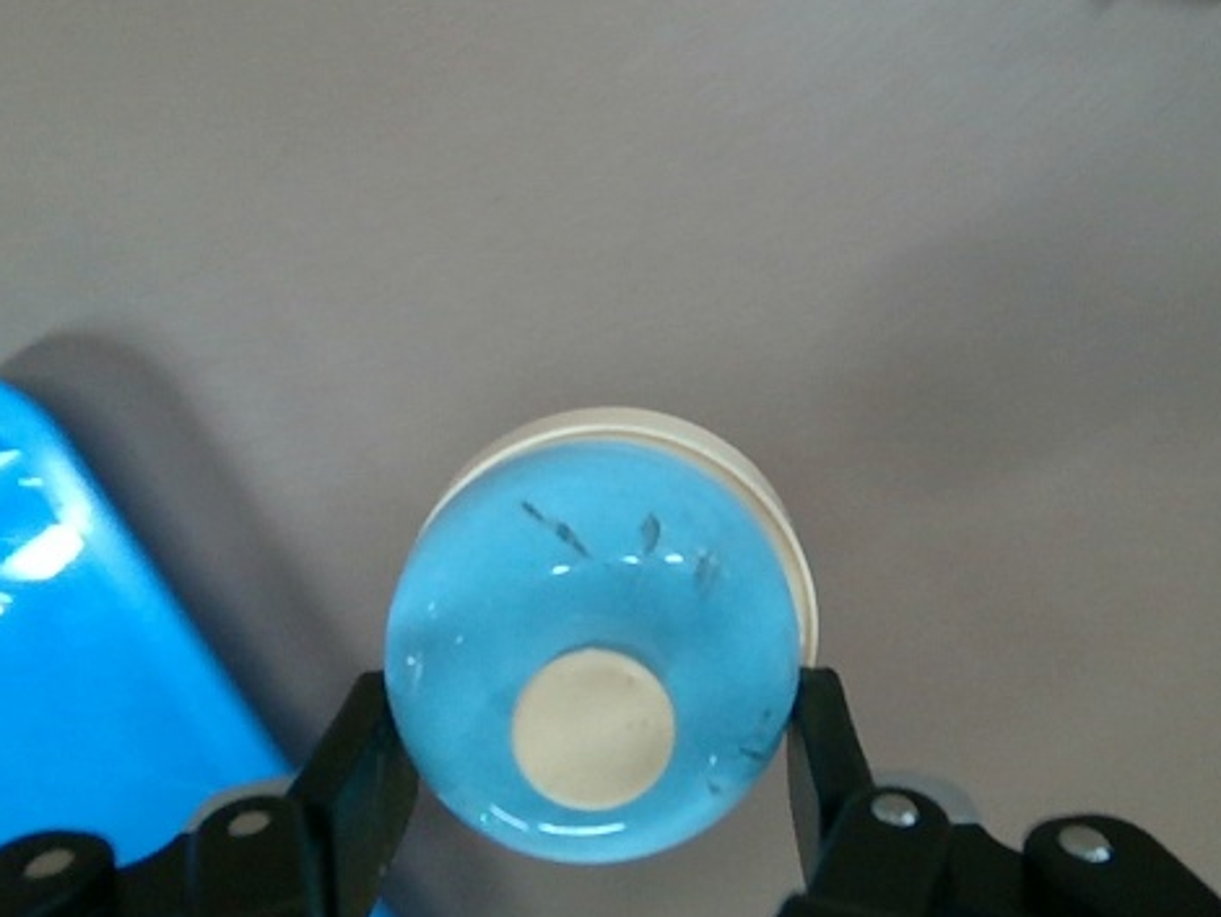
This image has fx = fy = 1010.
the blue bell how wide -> 5.6 cm
